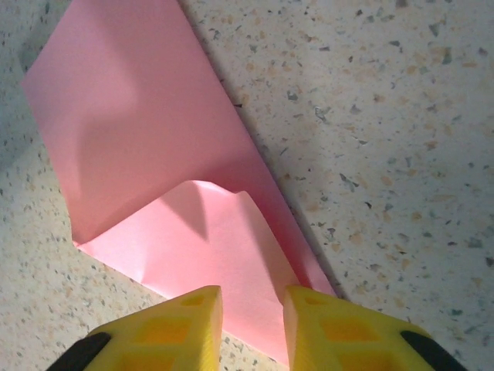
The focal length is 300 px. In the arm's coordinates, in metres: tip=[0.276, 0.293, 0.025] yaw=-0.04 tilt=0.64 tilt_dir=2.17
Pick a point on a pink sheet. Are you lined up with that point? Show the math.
Pink sheet: at (136, 116)
Spot straight below the gripper: (265, 291)
Gap right in the picture ≈ -0.059 m
Gap up in the picture ≈ 0.068 m
Picture right, in the arm's axes = (cos(yaw), sin(yaw)) = (cos(-0.04), sin(-0.04)) = (0.999, -0.040)
Picture up, in the arm's axes = (-sin(yaw), cos(yaw)) = (0.040, 0.999)
Move = gap right · picture right + gap up · picture up = -0.059 · (0.999, -0.040) + 0.068 · (0.040, 0.999) = (-0.056, 0.070) m
Goal = tip + move = (0.276, 0.293) + (-0.056, 0.070) = (0.220, 0.363) m
Length of the move = √((-0.056)² + 0.070²) = 0.090 m
Lined up (within 0.02 m)? 0.090 ≥ 0.02, so no
